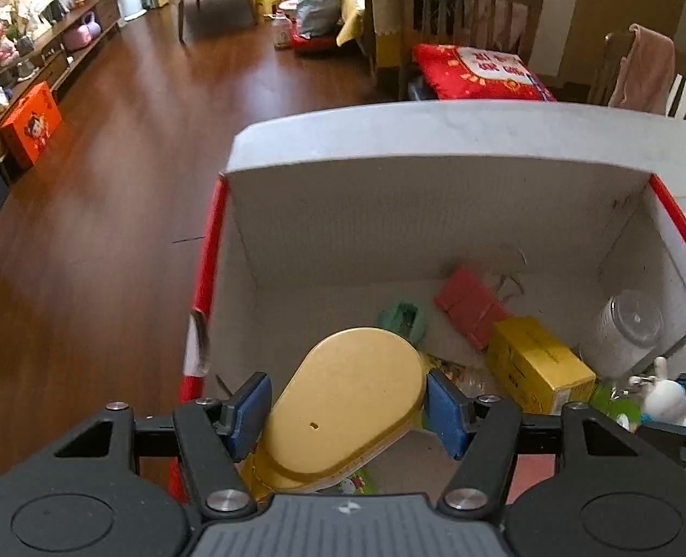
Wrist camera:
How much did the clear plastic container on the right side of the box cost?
I can't tell from the photo.

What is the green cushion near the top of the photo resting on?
The cushion near the top is red, not green, and it appears to be on a chair.

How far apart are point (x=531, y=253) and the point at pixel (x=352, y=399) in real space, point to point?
Close to 0.20 meters.

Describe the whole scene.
A gripper with dark arms and blue pads holds a rounded, golden-yellow object over an open box with a pale interior. Inside the box are assorted small items, including a yellow carton and a clear plastic container. Behind it is a room with a dark reddish-brown floor, wooden chairs and cluttered shelves.

